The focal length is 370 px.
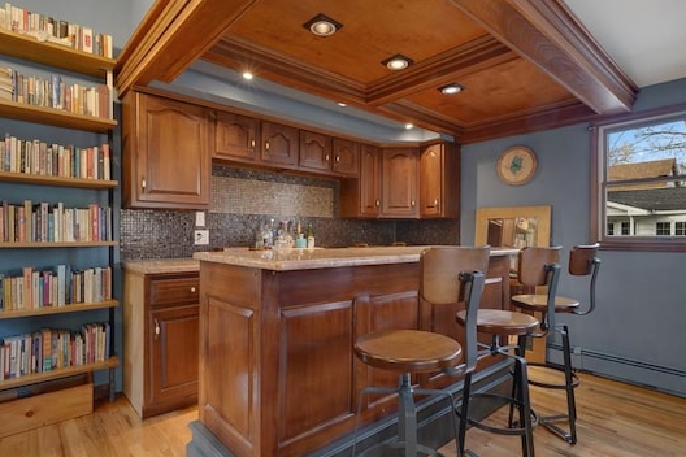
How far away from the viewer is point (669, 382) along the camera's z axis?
9.44ft

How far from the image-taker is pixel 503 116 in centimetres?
383

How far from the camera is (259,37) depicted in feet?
7.55

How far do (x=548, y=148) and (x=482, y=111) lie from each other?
0.76 m

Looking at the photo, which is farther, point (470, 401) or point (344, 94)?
point (344, 94)

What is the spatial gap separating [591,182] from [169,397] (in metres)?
3.87

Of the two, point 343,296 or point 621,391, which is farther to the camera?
point 621,391

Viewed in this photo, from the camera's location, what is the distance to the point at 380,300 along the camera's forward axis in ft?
5.91

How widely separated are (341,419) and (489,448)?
1046 mm

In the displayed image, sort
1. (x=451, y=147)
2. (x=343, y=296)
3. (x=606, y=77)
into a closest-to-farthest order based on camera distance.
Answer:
(x=343, y=296), (x=606, y=77), (x=451, y=147)

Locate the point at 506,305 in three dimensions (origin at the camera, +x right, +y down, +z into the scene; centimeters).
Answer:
(119, 56, 265)

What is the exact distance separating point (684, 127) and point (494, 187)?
1597mm

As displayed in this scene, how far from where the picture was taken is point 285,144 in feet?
11.6

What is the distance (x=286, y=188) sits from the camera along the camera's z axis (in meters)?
3.95

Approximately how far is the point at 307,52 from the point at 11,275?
2.41 meters

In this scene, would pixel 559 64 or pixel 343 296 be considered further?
pixel 559 64

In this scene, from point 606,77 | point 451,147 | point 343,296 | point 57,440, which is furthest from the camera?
point 451,147

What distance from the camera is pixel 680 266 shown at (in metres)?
2.90

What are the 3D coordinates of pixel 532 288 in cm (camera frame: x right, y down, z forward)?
(188, 60, 362)

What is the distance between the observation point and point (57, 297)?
7.80ft

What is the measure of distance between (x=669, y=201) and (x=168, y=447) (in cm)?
411

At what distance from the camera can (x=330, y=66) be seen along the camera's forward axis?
270 cm

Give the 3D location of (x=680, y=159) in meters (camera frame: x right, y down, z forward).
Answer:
(2.77, -0.57, 3.00)
